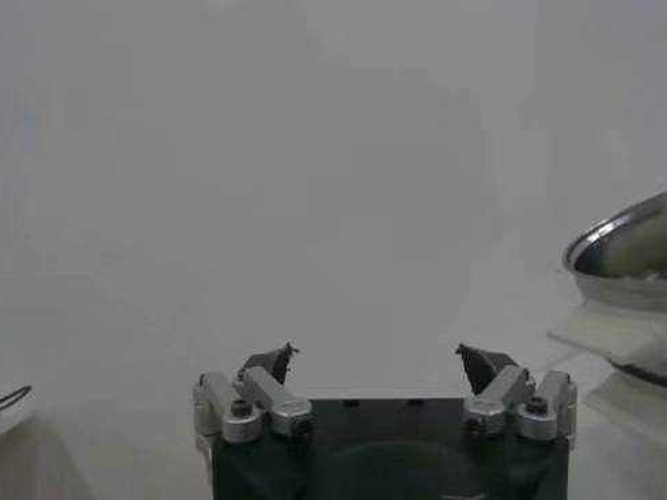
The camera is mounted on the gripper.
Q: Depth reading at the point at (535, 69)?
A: around 60.4 cm
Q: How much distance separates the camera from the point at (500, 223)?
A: around 63.0 cm
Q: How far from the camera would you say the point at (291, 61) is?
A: around 59.0 cm
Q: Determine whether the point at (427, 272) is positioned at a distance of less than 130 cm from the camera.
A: yes
